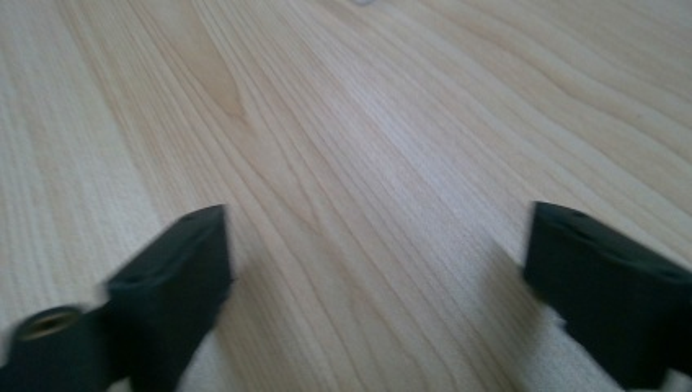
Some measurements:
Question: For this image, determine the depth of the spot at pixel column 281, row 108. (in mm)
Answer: approximately 131mm

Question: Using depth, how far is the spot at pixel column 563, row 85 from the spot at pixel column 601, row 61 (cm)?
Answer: approximately 2.3cm

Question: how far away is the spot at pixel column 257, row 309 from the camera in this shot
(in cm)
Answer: approximately 9.6cm

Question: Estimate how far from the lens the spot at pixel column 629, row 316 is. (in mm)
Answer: approximately 59mm

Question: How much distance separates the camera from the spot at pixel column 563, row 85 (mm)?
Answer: approximately 135mm

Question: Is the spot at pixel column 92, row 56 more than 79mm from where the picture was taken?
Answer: yes

